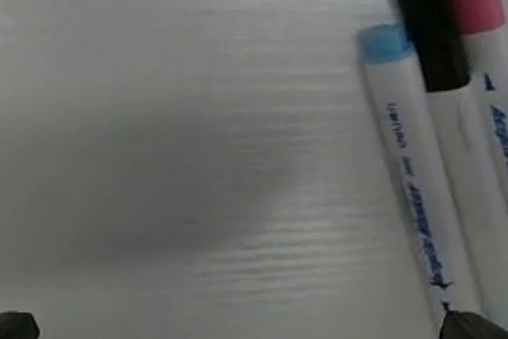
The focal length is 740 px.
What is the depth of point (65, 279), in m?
0.186
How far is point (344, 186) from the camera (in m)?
0.197
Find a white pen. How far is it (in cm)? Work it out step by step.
Location: (389, 63)
Edge pixels: (398, 179), (442, 168)
Size in pixels = √((442 − 398)² + (179 − 168)²) = 45 px
Real size ≈ 1.2 cm
Depth = focal length × real size / size in pixels = 740 × 1.2 / 45 = 19.7 cm
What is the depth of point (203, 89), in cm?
17.9
